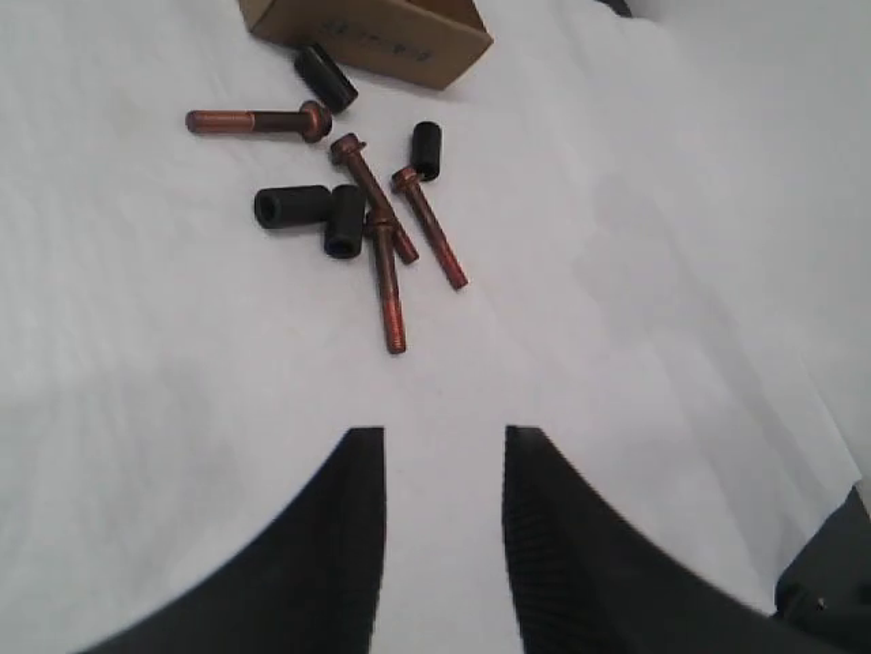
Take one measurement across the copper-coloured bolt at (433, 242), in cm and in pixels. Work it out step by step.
True span ≈ 7.4 cm
Edges: (400, 169), (455, 289)
Span in the image = √((455 - 400)² + (289 - 169)²) = 132 px
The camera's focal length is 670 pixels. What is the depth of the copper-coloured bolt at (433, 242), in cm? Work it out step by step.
Distance = focal length · true span / span in the image = 670 · 7.4 / 132 = 37.6 cm
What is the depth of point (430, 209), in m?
0.381
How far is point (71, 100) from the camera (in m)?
0.265
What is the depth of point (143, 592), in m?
0.210
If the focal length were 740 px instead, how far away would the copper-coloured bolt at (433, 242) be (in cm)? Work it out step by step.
Distance = focal length · true span / span in the image = 740 · 7.4 / 132 = 41.5 cm
